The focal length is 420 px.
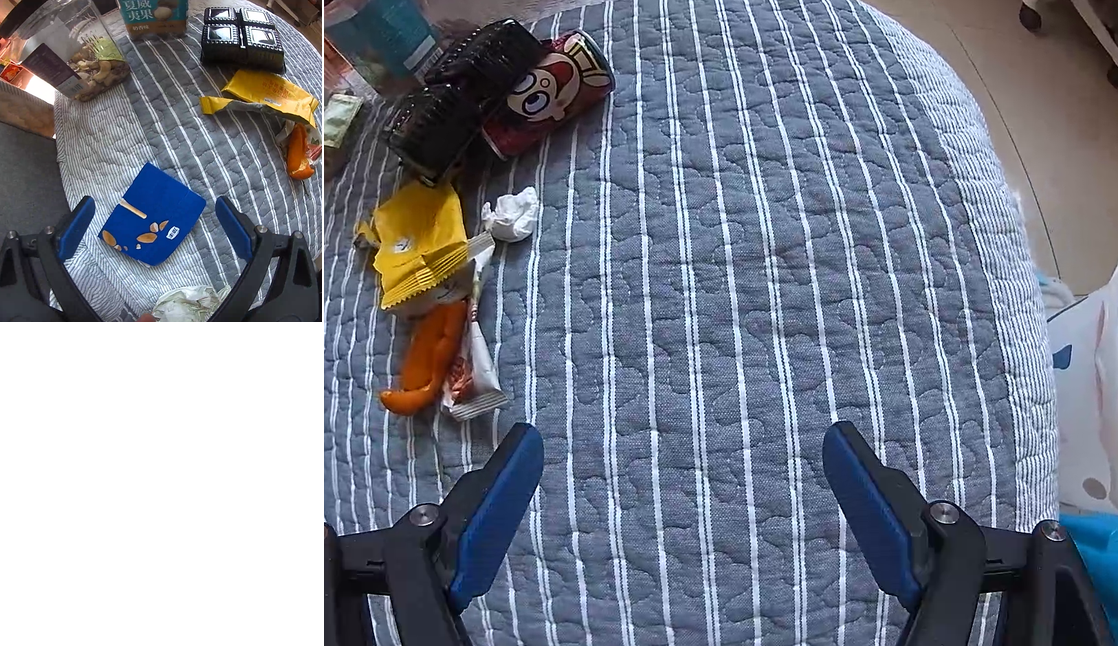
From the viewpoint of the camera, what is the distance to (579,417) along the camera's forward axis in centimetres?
19.7

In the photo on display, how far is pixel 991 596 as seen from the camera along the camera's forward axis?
0.529 ft

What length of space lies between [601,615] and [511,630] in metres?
0.058

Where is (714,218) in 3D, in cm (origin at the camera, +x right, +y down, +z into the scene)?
(-0.3, -5.5, 22.1)

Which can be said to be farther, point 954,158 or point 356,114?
point 356,114

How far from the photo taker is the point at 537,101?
0.205 metres

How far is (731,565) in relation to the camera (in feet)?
0.583

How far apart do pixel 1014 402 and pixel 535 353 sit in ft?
0.853

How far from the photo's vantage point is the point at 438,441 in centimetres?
19.3

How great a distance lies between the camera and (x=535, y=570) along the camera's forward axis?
17.6 centimetres

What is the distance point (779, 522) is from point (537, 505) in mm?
120

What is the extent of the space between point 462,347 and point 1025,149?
2.702 ft

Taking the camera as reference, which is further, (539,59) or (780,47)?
(780,47)

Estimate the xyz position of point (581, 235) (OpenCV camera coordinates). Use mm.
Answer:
(-76, -48, 221)

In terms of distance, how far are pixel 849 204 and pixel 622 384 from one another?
15.3 centimetres

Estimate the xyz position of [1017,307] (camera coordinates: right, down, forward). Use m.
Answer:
(0.173, -0.008, 0.201)

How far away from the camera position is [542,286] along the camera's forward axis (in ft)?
0.708

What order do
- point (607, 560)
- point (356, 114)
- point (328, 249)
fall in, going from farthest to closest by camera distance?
point (356, 114) → point (328, 249) → point (607, 560)

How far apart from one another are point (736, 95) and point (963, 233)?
0.162 metres

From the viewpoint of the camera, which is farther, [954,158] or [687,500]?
[954,158]

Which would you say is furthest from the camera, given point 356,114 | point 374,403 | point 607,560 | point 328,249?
point 356,114

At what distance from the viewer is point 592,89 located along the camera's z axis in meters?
0.222

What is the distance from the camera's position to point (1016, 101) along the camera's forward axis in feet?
1.903
